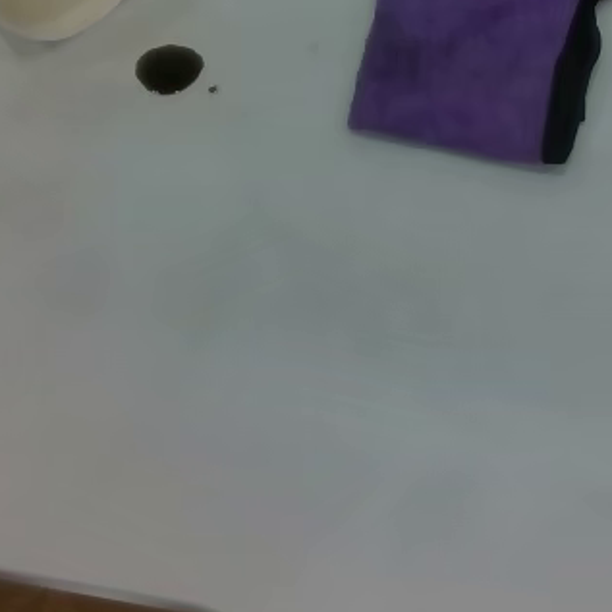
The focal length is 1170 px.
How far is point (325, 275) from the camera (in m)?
0.53
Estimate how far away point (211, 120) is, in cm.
58.1
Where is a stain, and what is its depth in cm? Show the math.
Position in the image: (166, 68)
Edges: (136, 69), (201, 69)
Apparent size = 201 - 136 = 65 px
Physical size ≈ 3.4 cm
Depth = focal length · physical size / apparent size = 1170 · 3.4 / 65 = 61.2 cm
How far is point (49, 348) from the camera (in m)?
0.52
